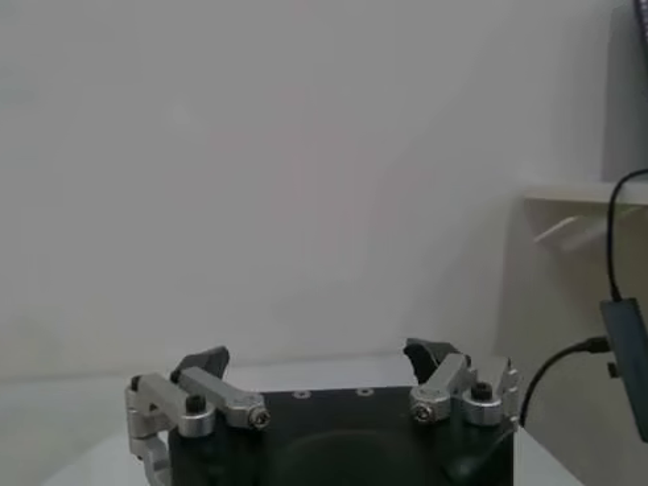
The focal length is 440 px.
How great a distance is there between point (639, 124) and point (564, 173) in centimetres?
12.5

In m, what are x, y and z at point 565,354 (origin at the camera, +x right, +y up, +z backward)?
(0.248, -0.115, -0.463)

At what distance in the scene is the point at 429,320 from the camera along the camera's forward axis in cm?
63.4

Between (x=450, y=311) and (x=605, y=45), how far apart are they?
0.411 m

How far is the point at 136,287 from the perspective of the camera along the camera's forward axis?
55.2 centimetres

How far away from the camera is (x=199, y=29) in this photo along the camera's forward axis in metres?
0.515

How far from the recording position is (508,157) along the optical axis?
2.009 ft

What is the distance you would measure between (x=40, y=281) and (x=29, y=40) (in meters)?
0.288

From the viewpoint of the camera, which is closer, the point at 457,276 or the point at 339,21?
the point at 339,21

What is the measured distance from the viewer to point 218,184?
549 mm

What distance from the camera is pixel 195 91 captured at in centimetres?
52.6

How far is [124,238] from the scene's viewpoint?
21.23 inches

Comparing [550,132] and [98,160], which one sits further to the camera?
[550,132]

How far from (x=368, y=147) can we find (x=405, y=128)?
0.179 ft

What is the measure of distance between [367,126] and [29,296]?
1.586 feet

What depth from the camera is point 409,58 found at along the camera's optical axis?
0.566m

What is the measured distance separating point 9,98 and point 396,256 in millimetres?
519

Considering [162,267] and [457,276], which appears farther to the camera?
[457,276]

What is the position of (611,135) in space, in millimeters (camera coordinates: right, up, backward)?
(399, 150, -633)

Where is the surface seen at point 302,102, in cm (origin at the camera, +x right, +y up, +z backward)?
(-2.8, 17.6, -55.1)

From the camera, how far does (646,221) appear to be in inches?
21.90
